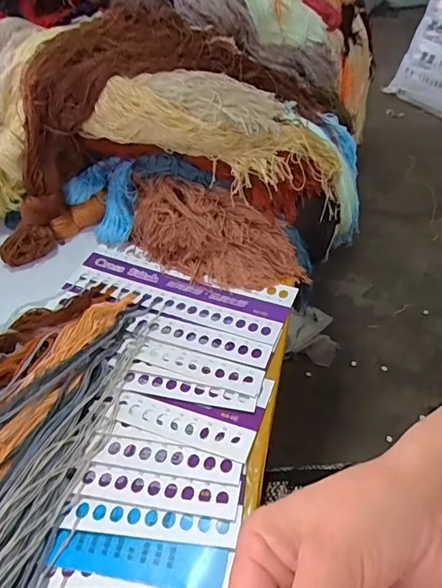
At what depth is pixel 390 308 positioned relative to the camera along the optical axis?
119.8 cm

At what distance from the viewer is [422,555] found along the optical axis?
0.608 ft

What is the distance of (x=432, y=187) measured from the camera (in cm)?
137.8

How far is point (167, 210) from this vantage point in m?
0.508

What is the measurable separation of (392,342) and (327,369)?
0.185m

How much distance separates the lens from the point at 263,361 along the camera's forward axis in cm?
43.3

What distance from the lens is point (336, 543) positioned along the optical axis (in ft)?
0.571

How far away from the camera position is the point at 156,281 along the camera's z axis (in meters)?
0.508

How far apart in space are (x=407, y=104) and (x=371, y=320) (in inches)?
32.15

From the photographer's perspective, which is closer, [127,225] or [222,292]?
[222,292]

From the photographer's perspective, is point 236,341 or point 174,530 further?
point 236,341

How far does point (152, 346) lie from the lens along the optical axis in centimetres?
44.8

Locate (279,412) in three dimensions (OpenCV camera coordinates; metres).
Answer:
(0.127, 0.257, 1.006)

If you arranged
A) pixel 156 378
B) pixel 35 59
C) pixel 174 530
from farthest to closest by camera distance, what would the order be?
1. pixel 35 59
2. pixel 156 378
3. pixel 174 530

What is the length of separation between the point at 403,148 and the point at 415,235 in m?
0.306

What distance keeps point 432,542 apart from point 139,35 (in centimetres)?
49.0

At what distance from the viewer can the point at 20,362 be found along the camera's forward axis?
427mm

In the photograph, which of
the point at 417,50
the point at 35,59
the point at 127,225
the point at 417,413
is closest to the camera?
the point at 35,59

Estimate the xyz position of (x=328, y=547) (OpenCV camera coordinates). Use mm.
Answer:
(40, 95, 174)

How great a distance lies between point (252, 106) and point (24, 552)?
0.425 meters

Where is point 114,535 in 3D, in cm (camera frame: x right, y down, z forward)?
(-7.7, 17.5, 33.7)

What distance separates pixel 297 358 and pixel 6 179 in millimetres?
751

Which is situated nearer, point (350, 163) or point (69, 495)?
point (69, 495)
